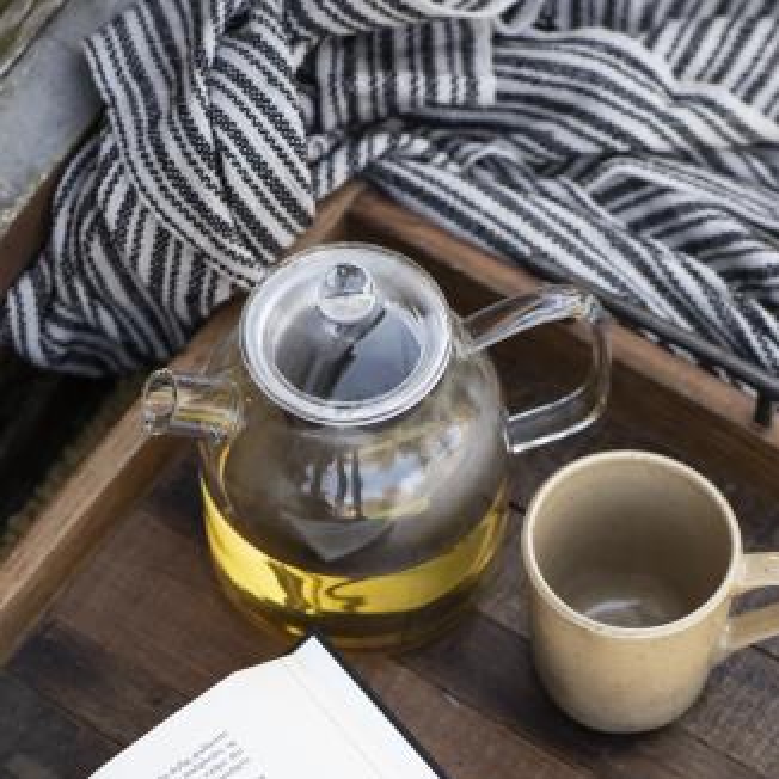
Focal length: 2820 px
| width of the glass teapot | 6.9 inches |
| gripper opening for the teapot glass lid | 3.2 inches |
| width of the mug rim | 3.4 inches |
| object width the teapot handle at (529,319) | 2.4 inches |
